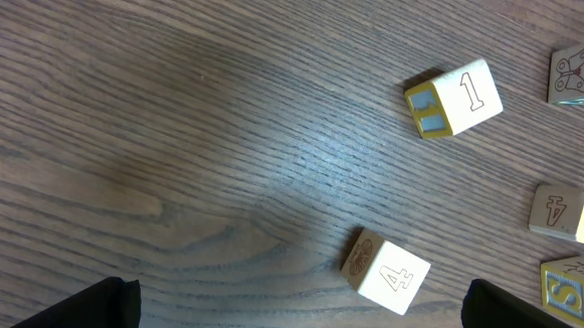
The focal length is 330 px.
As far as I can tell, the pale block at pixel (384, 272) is 163 millimetres from the camera.
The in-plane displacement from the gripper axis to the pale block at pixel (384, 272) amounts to 48 millimetres right and 40 millimetres down.
